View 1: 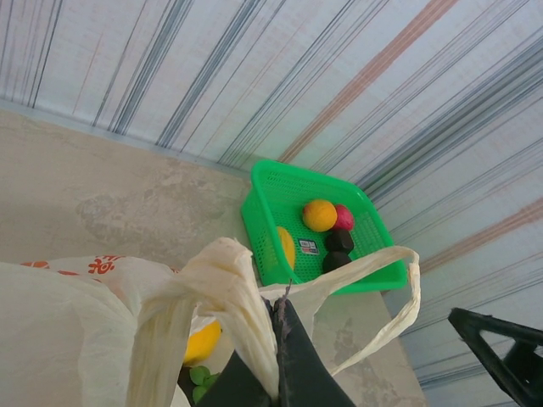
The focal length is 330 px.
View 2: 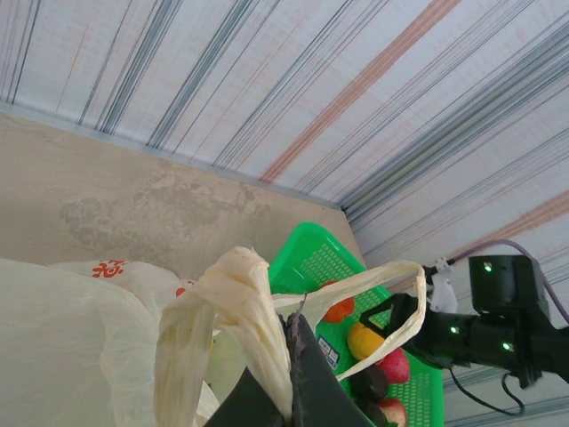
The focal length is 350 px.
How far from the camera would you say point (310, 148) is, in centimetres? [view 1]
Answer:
76 centimeters
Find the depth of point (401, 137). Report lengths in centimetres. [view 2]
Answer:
80 centimeters
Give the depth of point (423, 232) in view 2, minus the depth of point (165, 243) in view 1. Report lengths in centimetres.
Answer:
33 centimeters
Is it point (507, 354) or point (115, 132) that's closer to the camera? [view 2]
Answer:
point (507, 354)
